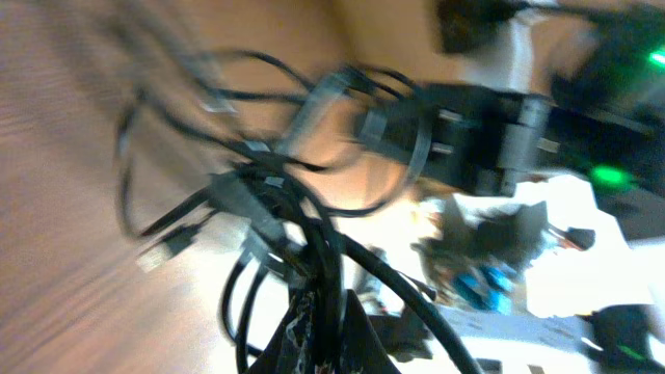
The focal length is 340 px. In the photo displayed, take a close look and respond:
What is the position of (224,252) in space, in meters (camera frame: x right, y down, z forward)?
(-0.143, 0.086, 0.445)

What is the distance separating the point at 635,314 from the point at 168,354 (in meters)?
0.53

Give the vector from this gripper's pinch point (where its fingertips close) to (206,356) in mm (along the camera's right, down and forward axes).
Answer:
(-150, 167, 303)

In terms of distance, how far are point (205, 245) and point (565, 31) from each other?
0.80m

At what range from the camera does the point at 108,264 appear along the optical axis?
0.34m

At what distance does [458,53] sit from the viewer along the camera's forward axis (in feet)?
0.77

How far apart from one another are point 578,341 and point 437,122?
0.37 meters

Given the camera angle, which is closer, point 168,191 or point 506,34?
point 506,34

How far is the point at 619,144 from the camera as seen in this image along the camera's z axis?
23.7 centimetres

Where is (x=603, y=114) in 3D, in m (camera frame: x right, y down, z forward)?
(0.181, -0.049, 0.224)

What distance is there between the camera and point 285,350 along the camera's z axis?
0.06 m

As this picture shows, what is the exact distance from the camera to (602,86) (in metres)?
0.22

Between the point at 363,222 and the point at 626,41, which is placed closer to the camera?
the point at 626,41

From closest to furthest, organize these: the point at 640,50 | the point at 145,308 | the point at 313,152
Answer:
the point at 640,50, the point at 145,308, the point at 313,152

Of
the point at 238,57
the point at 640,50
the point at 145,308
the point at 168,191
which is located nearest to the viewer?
the point at 640,50

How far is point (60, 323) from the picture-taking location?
0.980 ft

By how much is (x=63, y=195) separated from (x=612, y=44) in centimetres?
45.4

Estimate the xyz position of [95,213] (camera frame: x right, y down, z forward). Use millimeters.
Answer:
(-239, 26, 336)

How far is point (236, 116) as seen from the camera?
505mm

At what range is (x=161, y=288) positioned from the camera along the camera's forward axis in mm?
373

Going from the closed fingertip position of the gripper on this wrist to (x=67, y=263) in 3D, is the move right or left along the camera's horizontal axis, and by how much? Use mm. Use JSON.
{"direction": "left", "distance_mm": 247}

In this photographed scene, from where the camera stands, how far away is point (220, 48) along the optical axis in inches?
19.96

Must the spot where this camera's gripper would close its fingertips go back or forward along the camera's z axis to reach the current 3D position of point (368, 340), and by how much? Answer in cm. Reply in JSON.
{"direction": "back", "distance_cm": 2.9}

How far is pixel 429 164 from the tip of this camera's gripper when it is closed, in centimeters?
15.2

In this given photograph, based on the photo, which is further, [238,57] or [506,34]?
[238,57]

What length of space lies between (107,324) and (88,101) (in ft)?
0.75

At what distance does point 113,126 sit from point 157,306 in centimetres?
20.3
